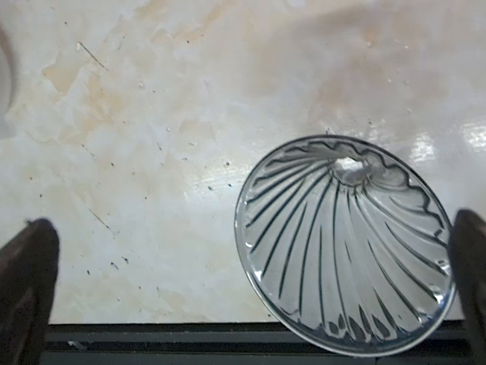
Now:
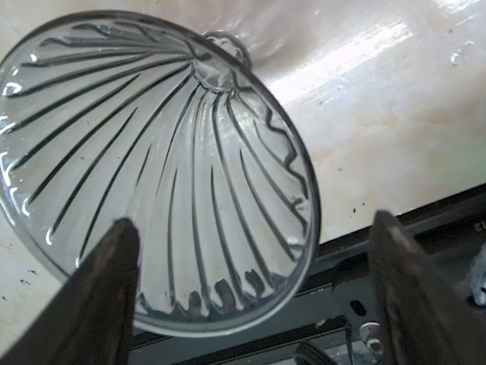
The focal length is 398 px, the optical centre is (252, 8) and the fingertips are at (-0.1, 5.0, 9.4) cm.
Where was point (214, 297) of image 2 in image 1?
[349, 329]
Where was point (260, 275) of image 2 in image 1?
[386, 324]
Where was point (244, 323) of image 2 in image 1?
[373, 352]
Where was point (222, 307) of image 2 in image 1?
[354, 338]
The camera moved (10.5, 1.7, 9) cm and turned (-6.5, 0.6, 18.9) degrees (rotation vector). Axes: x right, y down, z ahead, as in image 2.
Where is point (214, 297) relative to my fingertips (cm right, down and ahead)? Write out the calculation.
In image 1: (349, 329)
Lens distortion: small
With the camera's turn undone = (349, 329) rotated by (6.5, -0.6, -18.9) degrees = (422, 217)
Disparity in x = 422 - 214 = 208 px
Pixels from centre = 422 - 252 = 170 px
Depth = (focal length · move right - pixels from centre · move ahead) / disparity = (398 · 10.5 - 170 · 9) / 208 = (4179 - 1530) / 208 = 2649 / 208 = 12.7 cm
Right of the camera ≈ -1.2 cm
Down from the camera ≈ 8.6 cm
From the fingertips = (right, down, depth) - fingertips = (-1.2, 8.6, 12.7) - (-0.1, 5.0, 9.4) = (-1.1, 3.6, 3.3) cm
Between the fingers? no
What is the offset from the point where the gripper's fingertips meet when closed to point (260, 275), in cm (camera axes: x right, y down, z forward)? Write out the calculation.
In image 1: (386, 324)
Lens distortion: small
With the camera's turn undone = (386, 324) rotated by (6.5, -0.6, -18.9) degrees = (453, 202)
Disparity in x = 453 - 260 = 193 px
Pixels from centre = 453 - 252 = 201 px
Depth = (focal length · move right - pixels from centre · move ahead) / disparity = (398 · 10.5 - 201 · 9) / 193 = (4179 - 1809) / 193 = 2370 / 193 = 12.3 cm
Right of the camera ≈ 0.3 cm
Down from the camera ≈ 7.7 cm
From the fingertips = (right, down, depth) - fingertips = (0.3, 7.7, 12.3) - (-0.1, 5.0, 9.4) = (0.4, 2.7, 2.9) cm
Between the fingers? no
